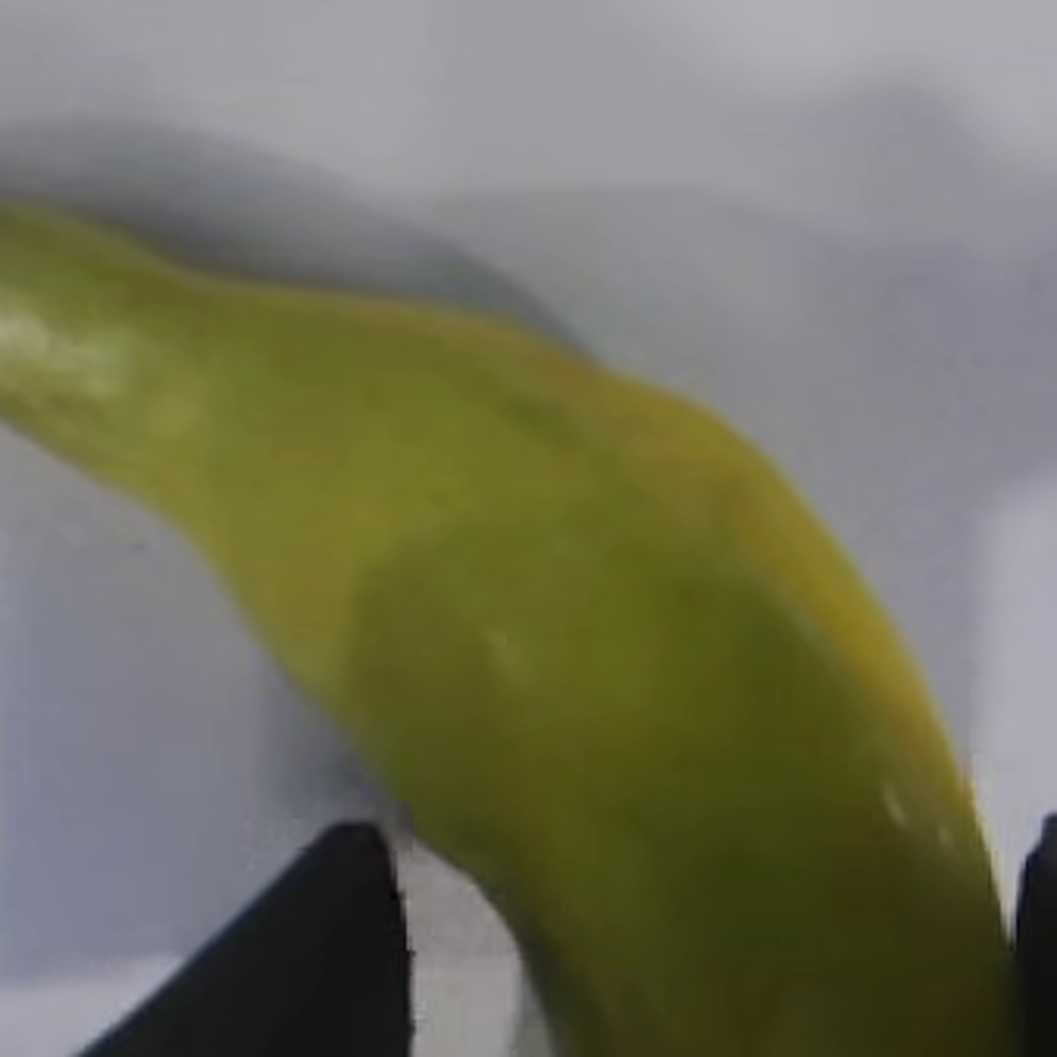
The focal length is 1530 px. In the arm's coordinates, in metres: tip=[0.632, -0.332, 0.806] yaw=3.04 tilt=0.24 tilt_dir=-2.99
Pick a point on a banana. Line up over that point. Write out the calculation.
Banana: at (655, 792)
Going straight down, the gripper lands at: (704, 863)
Error right in the picture ≈ -0.009 m
Error up in the picture ≈ 0.019 m
Picture right, in the arm's axes = (cos(yaw), sin(yaw)) = (cos(3.04), sin(3.04)) = (-0.995, 0.101)
Picture up, in the arm's axes = (-sin(yaw), cos(yaw)) = (-0.101, -0.995)
Move = error right * picture right + error up * picture up = -0.009 * (-0.995, 0.101) + 0.019 * (-0.101, -0.995) = (0.007, -0.020) m
Target = tip + move = (0.632, -0.332) + (0.007, -0.020) = (0.639, -0.352) m
Length of the move = sqrt(0.007^2 + (-0.020)^2) = 0.021 m
Already lined up (within 0.02 m)? 0.021 >= 0.02, so no
